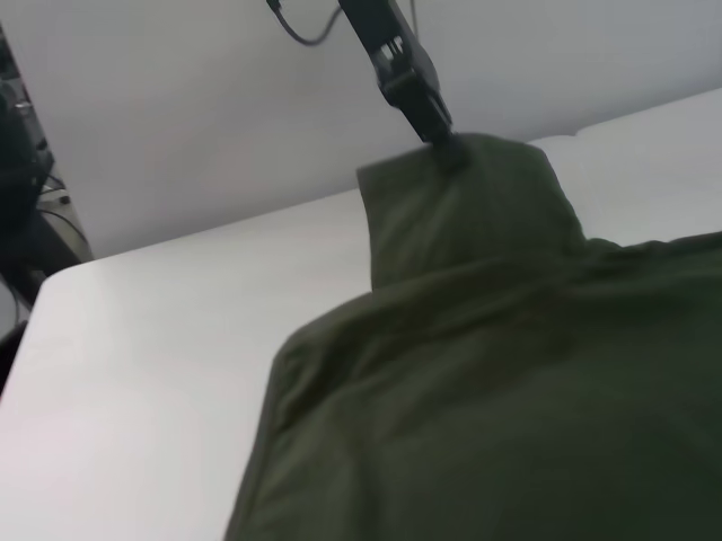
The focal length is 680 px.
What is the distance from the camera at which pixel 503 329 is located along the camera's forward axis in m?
0.434

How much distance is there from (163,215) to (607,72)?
1.749 feet

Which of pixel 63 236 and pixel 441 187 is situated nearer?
pixel 441 187

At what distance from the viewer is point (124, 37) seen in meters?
0.662

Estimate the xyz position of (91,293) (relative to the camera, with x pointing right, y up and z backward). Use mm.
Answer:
(-255, -19, -638)

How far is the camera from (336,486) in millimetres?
349

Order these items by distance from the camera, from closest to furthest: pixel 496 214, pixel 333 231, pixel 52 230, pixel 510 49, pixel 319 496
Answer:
pixel 319 496
pixel 496 214
pixel 333 231
pixel 510 49
pixel 52 230

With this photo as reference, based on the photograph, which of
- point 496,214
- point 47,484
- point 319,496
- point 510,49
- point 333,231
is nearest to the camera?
point 319,496

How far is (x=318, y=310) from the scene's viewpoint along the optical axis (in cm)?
53.2

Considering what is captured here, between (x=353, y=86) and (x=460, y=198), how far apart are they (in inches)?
10.67

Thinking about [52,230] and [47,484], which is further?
[52,230]

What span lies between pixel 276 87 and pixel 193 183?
0.447 feet

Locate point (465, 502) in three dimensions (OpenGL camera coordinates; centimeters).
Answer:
(4.7, -10.9, -32.7)

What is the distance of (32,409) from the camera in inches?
18.88

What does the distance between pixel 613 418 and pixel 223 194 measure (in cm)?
51.3

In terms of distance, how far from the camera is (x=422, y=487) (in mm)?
340

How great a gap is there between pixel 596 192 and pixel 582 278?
184mm

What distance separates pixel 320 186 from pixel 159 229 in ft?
0.602

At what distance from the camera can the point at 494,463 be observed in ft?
1.136

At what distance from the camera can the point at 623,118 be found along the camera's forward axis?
2.613 ft

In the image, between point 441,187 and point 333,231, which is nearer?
point 441,187

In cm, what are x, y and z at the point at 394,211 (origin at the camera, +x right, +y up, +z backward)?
(2.2, 5.0, -55.0)

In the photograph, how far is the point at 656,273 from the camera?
475 mm
